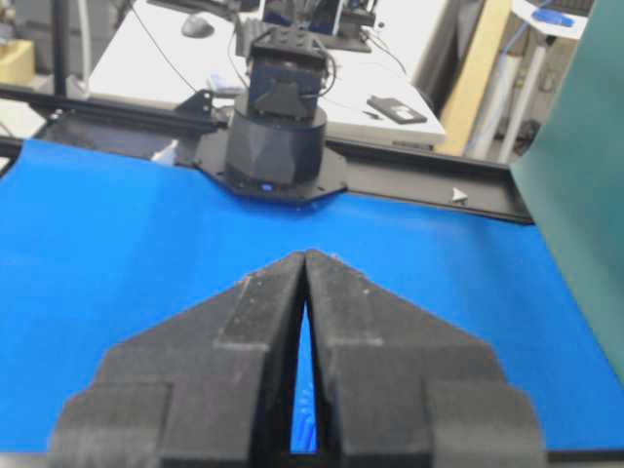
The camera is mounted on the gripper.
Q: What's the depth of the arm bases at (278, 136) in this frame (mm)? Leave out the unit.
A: 672
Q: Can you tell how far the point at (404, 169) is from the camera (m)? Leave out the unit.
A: 0.892
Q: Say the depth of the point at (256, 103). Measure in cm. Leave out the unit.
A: 65.3
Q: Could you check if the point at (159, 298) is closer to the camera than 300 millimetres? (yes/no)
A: No.
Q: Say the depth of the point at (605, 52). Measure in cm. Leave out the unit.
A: 64.0
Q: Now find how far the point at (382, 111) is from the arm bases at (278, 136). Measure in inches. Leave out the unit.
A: 21.1
